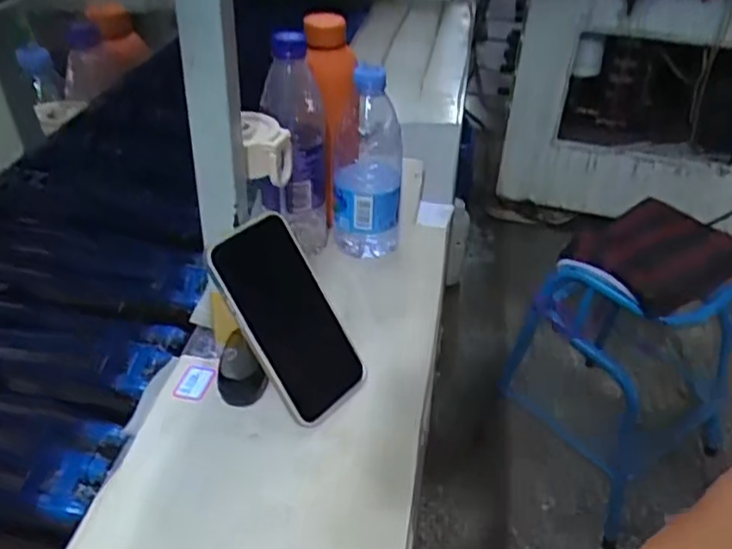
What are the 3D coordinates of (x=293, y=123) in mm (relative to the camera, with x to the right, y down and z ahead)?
(-73, -152, 682)

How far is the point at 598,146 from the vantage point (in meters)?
2.175

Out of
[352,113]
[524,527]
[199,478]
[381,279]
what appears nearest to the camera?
[199,478]

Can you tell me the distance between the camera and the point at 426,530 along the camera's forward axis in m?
1.243

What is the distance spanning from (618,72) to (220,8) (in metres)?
1.955

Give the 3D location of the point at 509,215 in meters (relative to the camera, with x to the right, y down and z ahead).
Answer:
(0.468, -0.192, 2.213)

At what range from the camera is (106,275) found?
82.6cm

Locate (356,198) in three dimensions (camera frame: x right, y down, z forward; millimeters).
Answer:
(-9, -77, 687)

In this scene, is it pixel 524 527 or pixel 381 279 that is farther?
pixel 524 527

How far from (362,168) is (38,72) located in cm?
33.5

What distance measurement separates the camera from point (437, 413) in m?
1.371

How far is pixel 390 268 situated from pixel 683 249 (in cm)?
77.1

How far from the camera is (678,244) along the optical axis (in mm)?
1276

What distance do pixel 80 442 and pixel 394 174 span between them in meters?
0.393

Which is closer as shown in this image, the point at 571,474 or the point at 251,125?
the point at 251,125

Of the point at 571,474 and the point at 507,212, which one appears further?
the point at 507,212

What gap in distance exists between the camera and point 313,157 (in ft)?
2.172

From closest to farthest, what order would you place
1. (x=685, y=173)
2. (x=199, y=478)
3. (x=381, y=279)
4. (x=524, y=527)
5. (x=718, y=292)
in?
(x=199, y=478)
(x=381, y=279)
(x=718, y=292)
(x=524, y=527)
(x=685, y=173)

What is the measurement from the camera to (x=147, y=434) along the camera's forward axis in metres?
0.527

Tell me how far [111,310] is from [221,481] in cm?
40.3

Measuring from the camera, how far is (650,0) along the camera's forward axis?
172.2 centimetres

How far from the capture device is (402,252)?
0.762 m

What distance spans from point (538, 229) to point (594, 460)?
1.075 m
